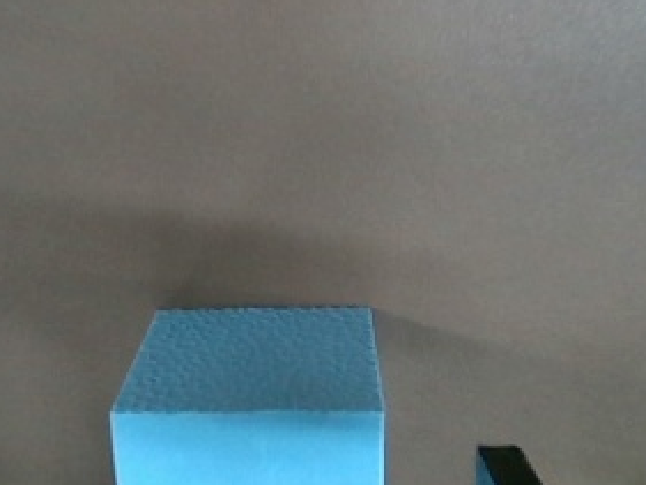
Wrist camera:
What distance is point (120, 178) from the camera at?
0.239 m

depth of point (557, 476)
0.267 m

Depth reading at point (247, 210)?
0.242 m

Which is closer to the camera if you compare point (217, 293) and point (189, 467)?
point (189, 467)

Estimate the distance from the camera to point (495, 24).
0.227 m

Tell me the distance from the viewpoint to point (594, 139).
0.236 m

